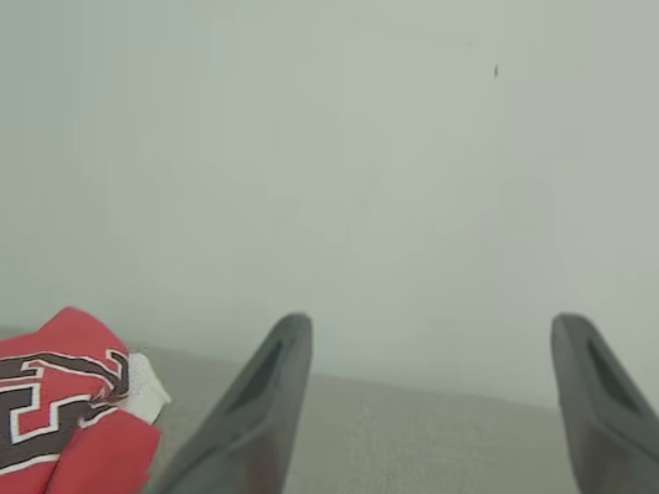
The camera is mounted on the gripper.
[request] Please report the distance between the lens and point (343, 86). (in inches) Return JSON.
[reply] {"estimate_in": 19.7}
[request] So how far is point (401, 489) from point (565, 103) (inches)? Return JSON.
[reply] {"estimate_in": 13.4}
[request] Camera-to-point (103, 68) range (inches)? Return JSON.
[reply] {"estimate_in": 20.0}
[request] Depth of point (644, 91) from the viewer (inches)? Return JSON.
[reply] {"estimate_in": 19.1}
